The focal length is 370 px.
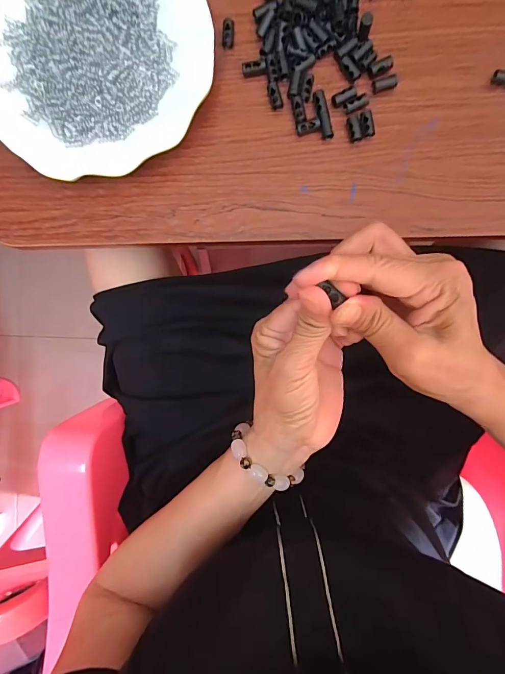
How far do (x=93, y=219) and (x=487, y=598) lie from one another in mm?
370

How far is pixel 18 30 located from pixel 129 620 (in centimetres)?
45.6

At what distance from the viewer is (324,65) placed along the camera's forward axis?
0.957ft

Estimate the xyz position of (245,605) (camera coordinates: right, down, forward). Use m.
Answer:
(-0.004, 0.153, 0.209)

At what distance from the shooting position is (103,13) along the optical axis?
11.17 inches

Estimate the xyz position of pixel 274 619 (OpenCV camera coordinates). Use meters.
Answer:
(0.012, 0.157, 0.204)

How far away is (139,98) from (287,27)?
12.7 centimetres

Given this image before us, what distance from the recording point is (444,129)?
29.1 centimetres

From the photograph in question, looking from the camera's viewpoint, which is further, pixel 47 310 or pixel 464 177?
pixel 47 310

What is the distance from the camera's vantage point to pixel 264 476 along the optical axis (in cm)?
25.1

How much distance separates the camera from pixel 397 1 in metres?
0.29

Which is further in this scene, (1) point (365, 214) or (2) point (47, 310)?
(2) point (47, 310)

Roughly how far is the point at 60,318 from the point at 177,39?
735 mm

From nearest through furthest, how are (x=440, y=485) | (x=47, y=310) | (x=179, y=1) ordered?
(x=179, y=1)
(x=440, y=485)
(x=47, y=310)

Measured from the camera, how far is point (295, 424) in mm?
230

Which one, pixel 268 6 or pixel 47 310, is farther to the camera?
pixel 47 310

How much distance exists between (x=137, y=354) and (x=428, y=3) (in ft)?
1.31

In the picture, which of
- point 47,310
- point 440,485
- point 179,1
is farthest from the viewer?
point 47,310

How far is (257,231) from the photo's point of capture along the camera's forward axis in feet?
0.98

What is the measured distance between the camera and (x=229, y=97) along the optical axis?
0.30 metres

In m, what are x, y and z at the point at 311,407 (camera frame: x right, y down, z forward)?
(0.037, 0.044, 0.228)

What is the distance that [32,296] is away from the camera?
2.759 feet

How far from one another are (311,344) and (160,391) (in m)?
0.22
